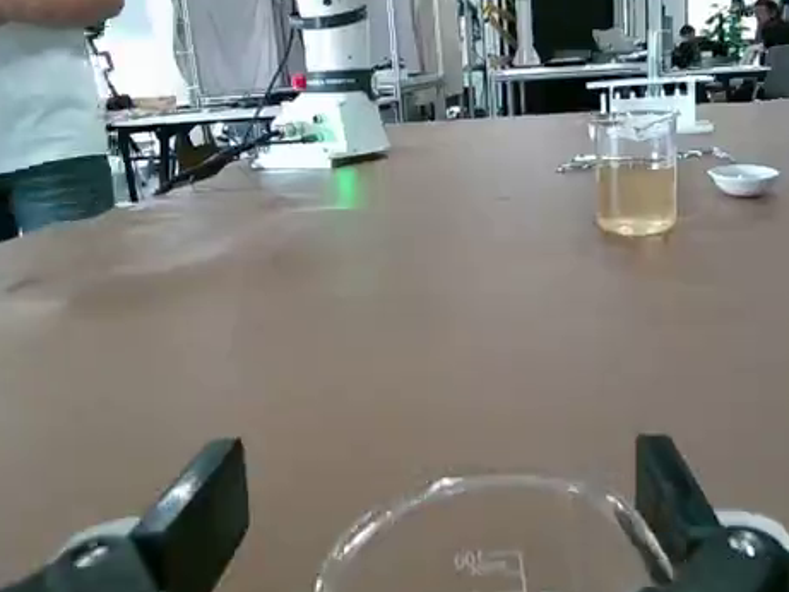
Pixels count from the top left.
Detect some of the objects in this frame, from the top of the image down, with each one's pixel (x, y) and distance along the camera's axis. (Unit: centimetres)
- black cable: [218, 161], 112.5 cm
- small white bowl: [736, 180], 66.0 cm

